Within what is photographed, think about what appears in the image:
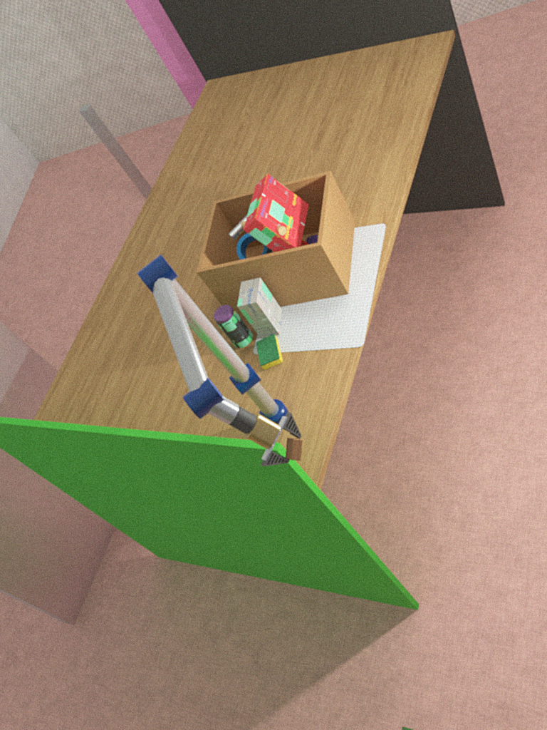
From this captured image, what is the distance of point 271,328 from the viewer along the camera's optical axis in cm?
222.7

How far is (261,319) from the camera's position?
2.198 meters

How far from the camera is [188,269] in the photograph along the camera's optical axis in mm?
2620

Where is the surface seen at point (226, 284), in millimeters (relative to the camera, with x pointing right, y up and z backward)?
(-140, 241, -2259)

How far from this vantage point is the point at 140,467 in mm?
2134

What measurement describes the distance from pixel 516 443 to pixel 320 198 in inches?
46.08

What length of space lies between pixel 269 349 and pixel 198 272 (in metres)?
0.313

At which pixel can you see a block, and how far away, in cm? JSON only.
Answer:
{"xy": [293, 448], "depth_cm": 156.4}

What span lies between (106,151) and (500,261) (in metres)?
3.134

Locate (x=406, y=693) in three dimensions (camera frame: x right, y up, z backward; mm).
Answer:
(428, -1058, -2420)

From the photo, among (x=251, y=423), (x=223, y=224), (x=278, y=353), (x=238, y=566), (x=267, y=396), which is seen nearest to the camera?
(x=251, y=423)

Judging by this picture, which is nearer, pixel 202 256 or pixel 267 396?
pixel 267 396

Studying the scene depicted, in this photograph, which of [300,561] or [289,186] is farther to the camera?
[300,561]

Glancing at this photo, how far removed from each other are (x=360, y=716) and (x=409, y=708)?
166 millimetres

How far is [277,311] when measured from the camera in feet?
7.430

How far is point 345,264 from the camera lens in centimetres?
223.9

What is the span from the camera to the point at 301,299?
2.274 m

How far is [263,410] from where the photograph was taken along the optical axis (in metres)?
2.020
